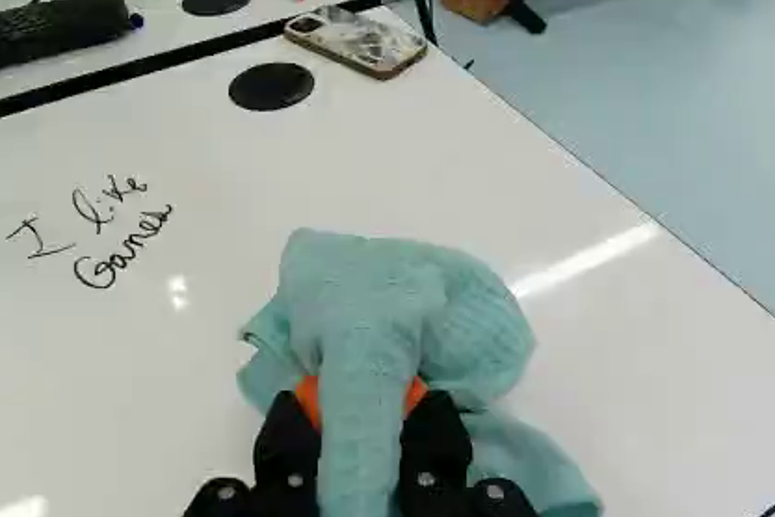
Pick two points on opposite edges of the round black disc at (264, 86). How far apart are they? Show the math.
Actual size ≈ 8.8 cm
Endpoints: (229, 86), (313, 86)
Size in the image = 313 - 229 = 84 px
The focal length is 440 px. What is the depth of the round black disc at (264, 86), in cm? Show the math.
Depth = focal length * actual size / size in the image = 440 * 8.8 / 84 = 46.1 cm
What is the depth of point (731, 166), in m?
1.496
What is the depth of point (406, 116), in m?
0.424
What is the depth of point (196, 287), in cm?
32.1
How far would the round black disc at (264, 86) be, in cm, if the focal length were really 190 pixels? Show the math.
Depth = focal length * actual size / size in the image = 190 * 8.8 / 84 = 19.9 cm
